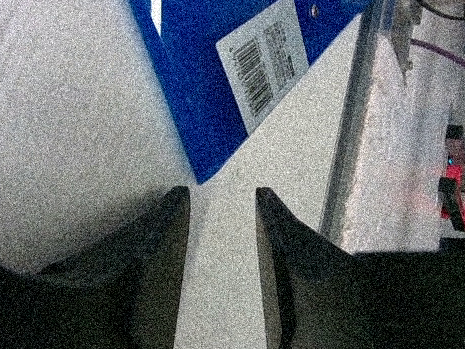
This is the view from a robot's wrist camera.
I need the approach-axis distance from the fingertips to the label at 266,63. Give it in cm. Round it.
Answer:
Approx. 6 centimetres
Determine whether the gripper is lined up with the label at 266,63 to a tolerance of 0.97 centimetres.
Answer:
No
